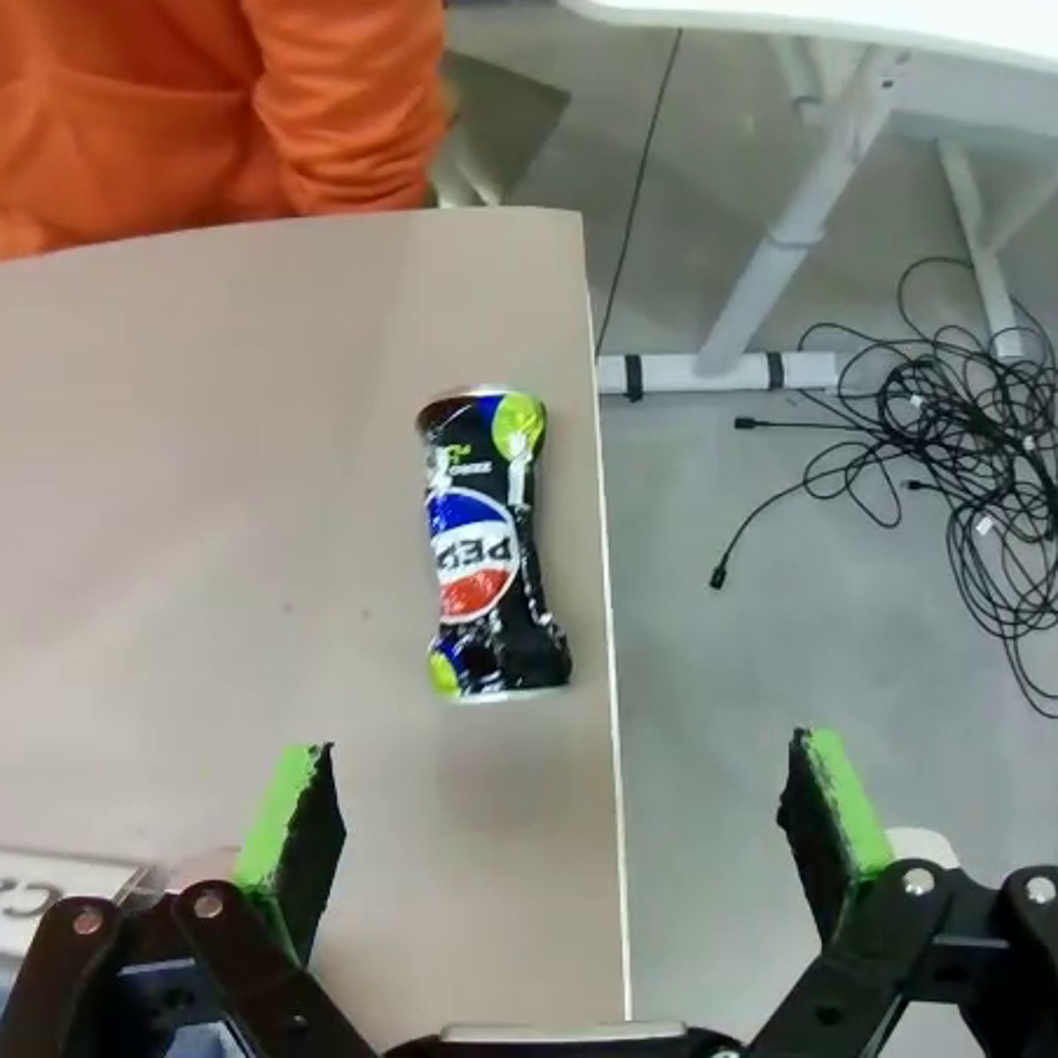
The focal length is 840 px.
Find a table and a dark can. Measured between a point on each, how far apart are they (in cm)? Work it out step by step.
Table: pixel (150, 523), depth ~ 33.1 cm
Dark can: pixel (481, 544), depth ~ 28.7 cm
Difference in the image plane ~ 14.6 cm
Depth difference = 33.1 - 28.7 = 4.4 cm
Total distance = sqrt(difference in the image plane**2 + depth difference**2) = sqrt(14.6**2 + 4.4**2) = 15.2 cm
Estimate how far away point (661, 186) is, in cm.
138.1
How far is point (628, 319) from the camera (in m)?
1.310
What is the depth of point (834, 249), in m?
1.345
